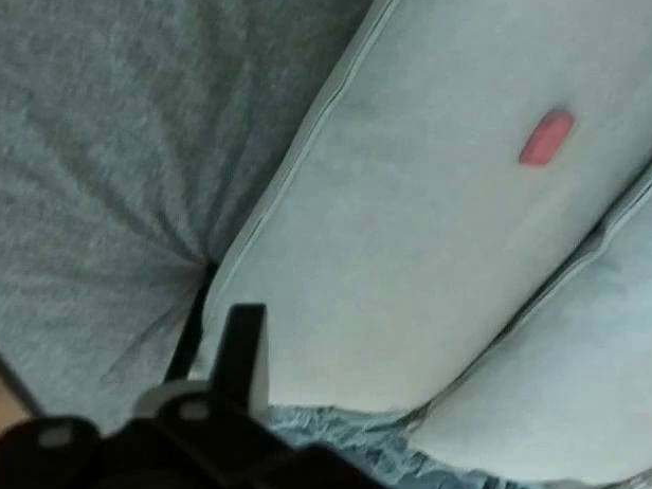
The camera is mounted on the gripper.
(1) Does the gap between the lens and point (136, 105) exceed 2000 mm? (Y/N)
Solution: N.
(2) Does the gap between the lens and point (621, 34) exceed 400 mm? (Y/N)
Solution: Y.
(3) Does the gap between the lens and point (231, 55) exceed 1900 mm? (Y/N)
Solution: N.
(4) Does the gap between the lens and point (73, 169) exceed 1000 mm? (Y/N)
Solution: N.
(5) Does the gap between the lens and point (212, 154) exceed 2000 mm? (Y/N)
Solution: N.
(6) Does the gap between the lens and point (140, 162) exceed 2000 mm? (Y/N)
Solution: N.
